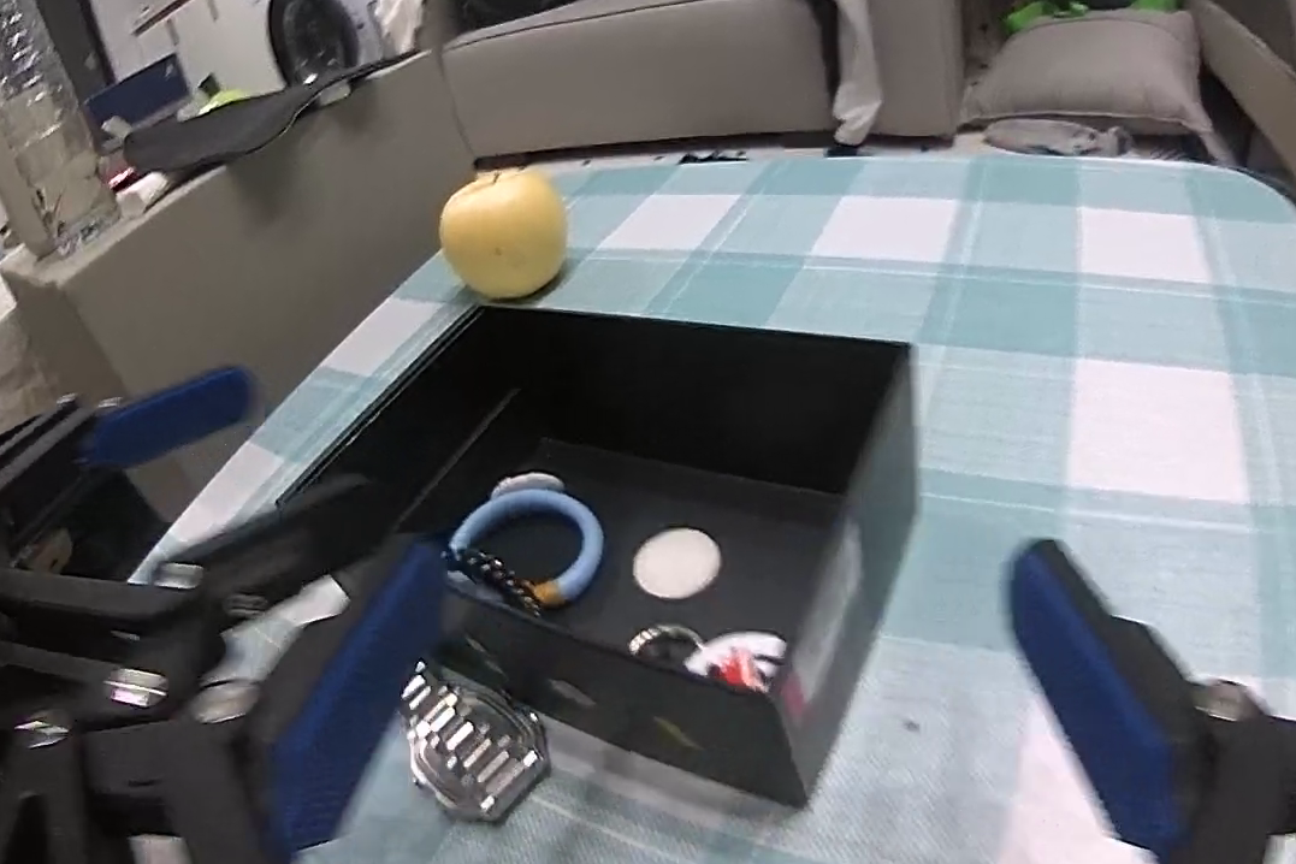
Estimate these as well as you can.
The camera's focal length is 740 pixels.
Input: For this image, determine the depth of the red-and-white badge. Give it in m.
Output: 0.209
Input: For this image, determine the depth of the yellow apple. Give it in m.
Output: 0.392
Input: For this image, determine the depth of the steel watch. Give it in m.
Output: 0.183
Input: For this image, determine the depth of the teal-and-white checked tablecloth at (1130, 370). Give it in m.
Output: 0.284
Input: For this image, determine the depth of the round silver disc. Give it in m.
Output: 0.246
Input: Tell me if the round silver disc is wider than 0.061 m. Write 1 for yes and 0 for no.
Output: 0
